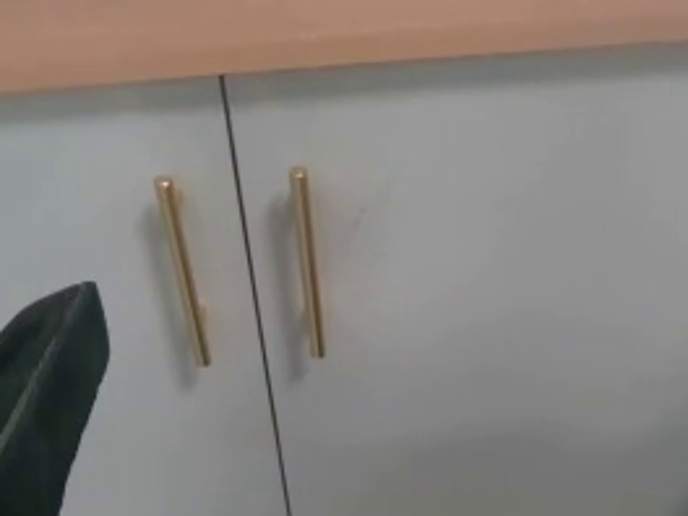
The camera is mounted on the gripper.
Question: Find the depth of the cabinet doors at pixel (x=238, y=413). Give it in m.
Answer: 0.671 m, roughly.

Question: I want to know how far point (x=100, y=436) is from the camera. Give it in m.
Answer: About 0.667 m.

Question: Point (x=493, y=233) and the cabinet doors at pixel (x=238, y=413): distance in m?
Answer: Roughly 0.249 m.

Question: What's the distance to point (x=433, y=368) from the camera position in m?
Answer: It's roughly 0.662 m from the lens.

Question: Q: distance between point (x=319, y=139) and point (x=329, y=1) in m?
Answer: 0.089 m

Question: Work out how far point (x=329, y=1) is from the camera's viewpoint. Give it in m.
Answer: Close to 0.551 m.

Question: what depth is point (x=22, y=228) at
Give it in m.
Answer: It's about 0.553 m away.

